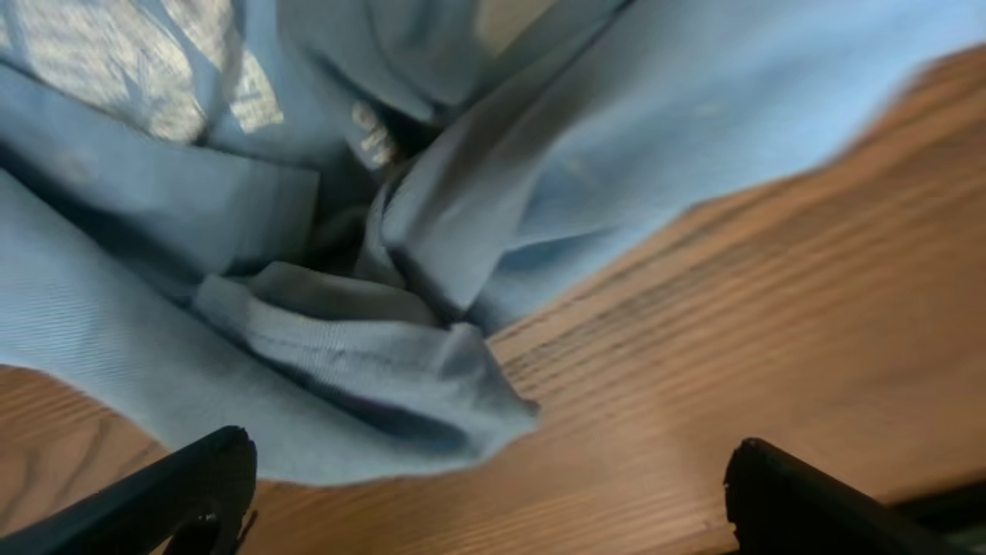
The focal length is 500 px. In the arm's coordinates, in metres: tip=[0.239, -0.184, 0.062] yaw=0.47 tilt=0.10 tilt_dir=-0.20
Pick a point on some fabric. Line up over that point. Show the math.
Fabric: at (310, 190)
Spot straight below the gripper: (480, 350)
Error right in the image ≈ -0.045 m
Error up in the image ≈ 0.029 m
Image right, in the arm's axes = (cos(yaw), sin(yaw)) = (cos(0.47), sin(0.47)) = (0.892, 0.453)
Image up, in the arm's axes = (-sin(yaw), cos(yaw)) = (-0.453, 0.892)
Move = error right × image right + error up × image up = -0.045 × (0.892, 0.453) + 0.029 × (-0.453, 0.892) = (-0.053, 0.005) m
New position = tip + move = (0.239, -0.184) + (-0.053, 0.005) = (0.186, -0.179) m
Distance to move = √((-0.053)² + 0.005²) = 0.053 m
Lined up to begin with (within 0.02 m)? 0.053 ≥ 0.02, so no
